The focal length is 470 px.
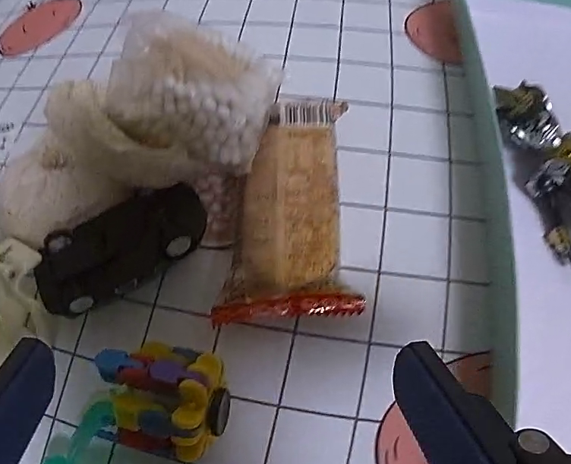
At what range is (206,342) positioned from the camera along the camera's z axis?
0.578ft

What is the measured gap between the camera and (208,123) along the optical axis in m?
0.170

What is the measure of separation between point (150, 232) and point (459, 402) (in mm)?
127

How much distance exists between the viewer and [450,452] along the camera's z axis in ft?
0.270

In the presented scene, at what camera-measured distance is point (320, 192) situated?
176 millimetres

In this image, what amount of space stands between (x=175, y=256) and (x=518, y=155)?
161 mm

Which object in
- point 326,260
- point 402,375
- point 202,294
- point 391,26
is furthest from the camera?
point 391,26

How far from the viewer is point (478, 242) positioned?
188mm

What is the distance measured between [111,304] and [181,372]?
2.52 inches

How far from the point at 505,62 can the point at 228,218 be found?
17.3cm

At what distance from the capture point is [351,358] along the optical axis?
0.560ft

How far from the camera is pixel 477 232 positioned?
0.189 meters

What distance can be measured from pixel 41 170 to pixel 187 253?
0.075 metres

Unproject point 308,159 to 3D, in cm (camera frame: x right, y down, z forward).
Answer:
(0.9, -2.8, 18.1)

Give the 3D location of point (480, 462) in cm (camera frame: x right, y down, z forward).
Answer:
(3.6, 4.1, 7.2)

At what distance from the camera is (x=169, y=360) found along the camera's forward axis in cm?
14.2

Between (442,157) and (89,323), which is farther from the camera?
(442,157)

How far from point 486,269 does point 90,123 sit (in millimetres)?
167

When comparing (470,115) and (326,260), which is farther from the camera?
(470,115)

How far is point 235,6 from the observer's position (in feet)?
0.880

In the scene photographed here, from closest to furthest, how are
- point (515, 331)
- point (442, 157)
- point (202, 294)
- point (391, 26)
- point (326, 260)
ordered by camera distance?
point (515, 331) < point (326, 260) < point (202, 294) < point (442, 157) < point (391, 26)

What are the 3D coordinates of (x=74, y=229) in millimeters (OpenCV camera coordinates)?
(-85, 0, 176)
